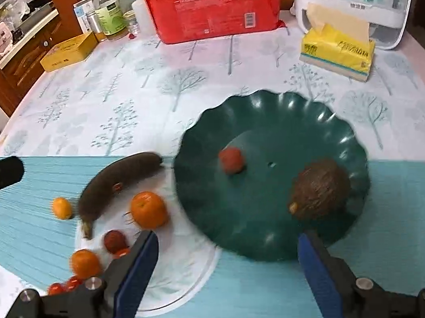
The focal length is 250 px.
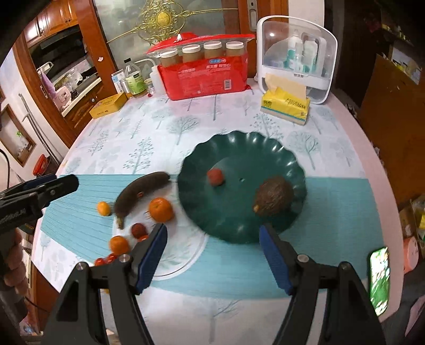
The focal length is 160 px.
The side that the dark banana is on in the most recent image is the left.
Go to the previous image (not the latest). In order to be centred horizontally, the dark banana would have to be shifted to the right.
